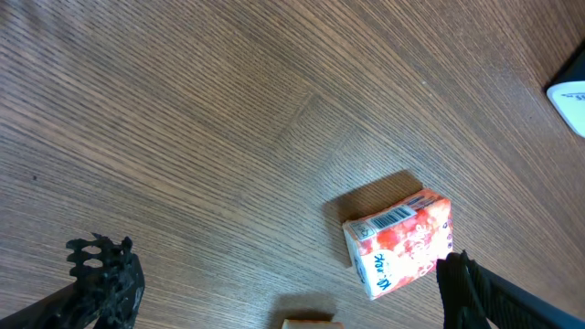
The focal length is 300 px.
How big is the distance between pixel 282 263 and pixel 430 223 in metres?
0.105

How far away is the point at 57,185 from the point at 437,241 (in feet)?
0.756

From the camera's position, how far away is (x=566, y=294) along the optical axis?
357mm

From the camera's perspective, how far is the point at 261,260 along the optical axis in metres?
0.205

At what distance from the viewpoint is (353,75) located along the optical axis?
17.6cm

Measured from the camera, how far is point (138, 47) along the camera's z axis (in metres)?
0.139

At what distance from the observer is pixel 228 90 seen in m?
0.158

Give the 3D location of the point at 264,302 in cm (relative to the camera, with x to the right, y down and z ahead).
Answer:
(-2.1, 10.2, 22.0)

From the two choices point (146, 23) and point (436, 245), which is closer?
point (146, 23)

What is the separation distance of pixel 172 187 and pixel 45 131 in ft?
0.211

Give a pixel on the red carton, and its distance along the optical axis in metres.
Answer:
(401,242), 0.195 metres

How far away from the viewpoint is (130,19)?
134 mm

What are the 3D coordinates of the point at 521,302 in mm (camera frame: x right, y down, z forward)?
(50, 30, 64)

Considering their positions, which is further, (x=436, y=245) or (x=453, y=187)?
(x=453, y=187)

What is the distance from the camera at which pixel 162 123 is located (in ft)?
0.507

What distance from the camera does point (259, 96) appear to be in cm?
16.4

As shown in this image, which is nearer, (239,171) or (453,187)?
(239,171)

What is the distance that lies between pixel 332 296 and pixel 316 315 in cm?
2.1
